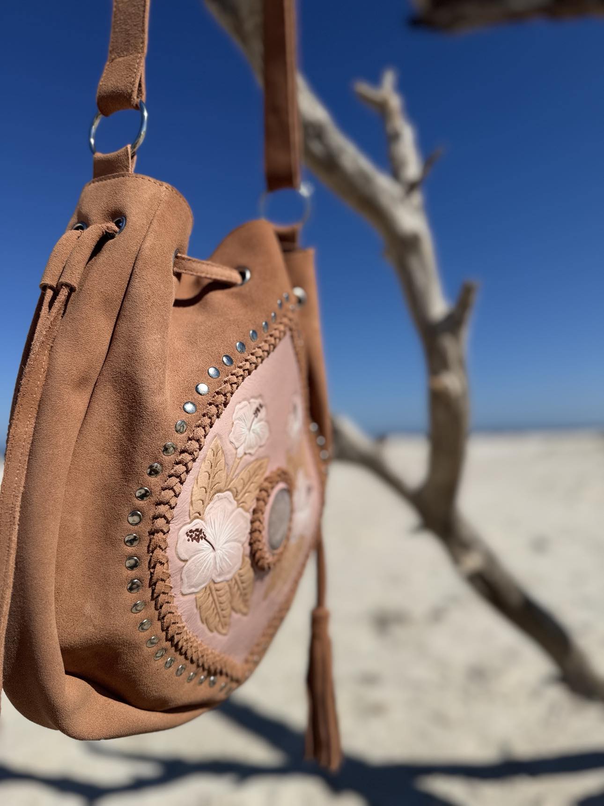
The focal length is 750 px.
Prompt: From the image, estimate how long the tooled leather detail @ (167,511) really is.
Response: approximately 201 mm

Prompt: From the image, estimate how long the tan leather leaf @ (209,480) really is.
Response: approximately 48 mm

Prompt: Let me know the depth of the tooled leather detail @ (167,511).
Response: approximately 403 mm

